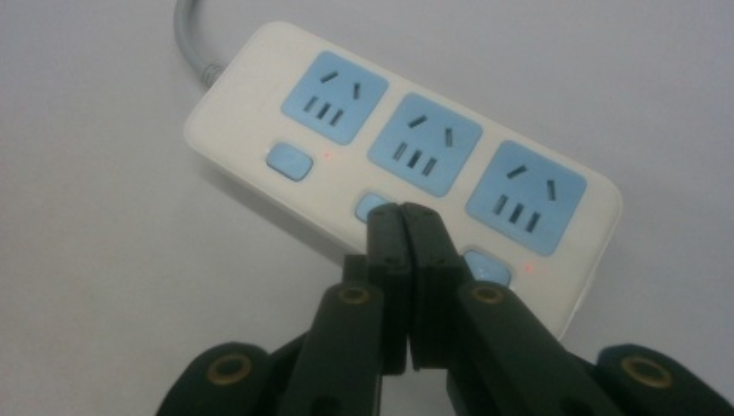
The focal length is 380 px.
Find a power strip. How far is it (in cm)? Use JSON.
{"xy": [338, 137], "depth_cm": 14.7}
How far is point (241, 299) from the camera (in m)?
0.16
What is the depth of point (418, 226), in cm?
9.2
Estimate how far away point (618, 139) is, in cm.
16.9
